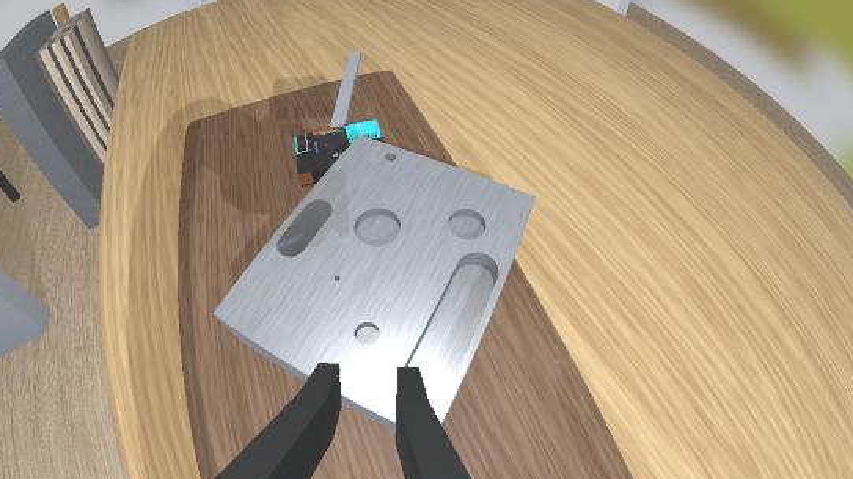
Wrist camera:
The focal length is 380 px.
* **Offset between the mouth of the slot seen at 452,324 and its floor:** 0.017 meters
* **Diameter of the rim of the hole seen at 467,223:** 0.028 meters
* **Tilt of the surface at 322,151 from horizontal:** 0°
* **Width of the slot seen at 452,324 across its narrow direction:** 0.030 meters
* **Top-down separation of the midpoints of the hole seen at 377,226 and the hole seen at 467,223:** 0.066 meters
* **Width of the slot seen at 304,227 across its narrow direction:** 0.023 meters
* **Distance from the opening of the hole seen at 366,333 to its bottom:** 0.008 meters
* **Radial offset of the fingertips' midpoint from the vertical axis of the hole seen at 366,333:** 0.059 meters
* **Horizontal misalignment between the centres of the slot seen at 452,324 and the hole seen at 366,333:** 0.054 meters
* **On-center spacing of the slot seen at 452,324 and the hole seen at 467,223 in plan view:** 0.081 meters
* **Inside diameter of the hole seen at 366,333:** 0.016 meters
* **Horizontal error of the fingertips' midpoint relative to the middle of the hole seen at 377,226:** 0.141 meters
